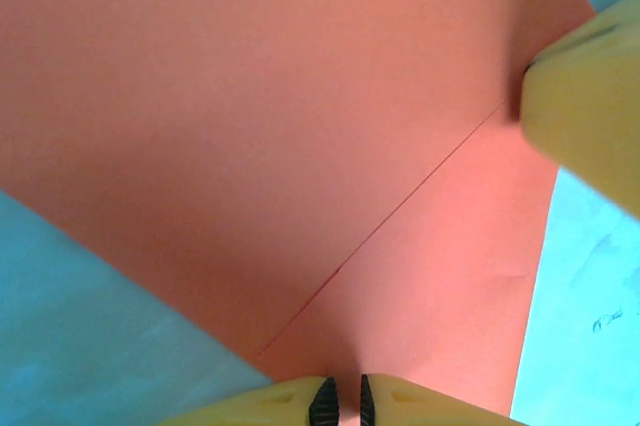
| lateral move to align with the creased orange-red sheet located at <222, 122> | left: 2 centimeters |
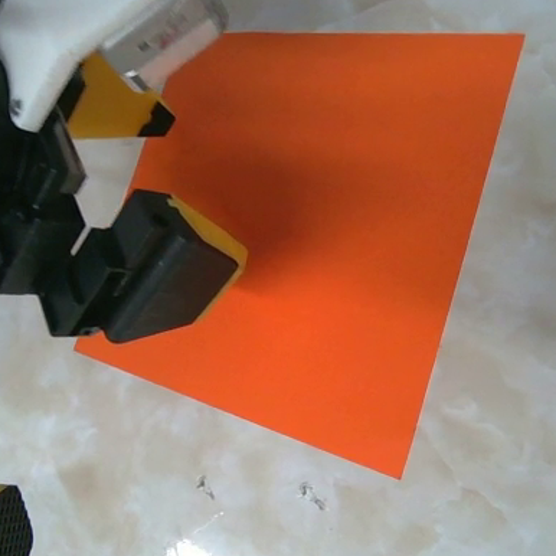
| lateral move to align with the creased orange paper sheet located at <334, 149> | right: 2 centimeters |
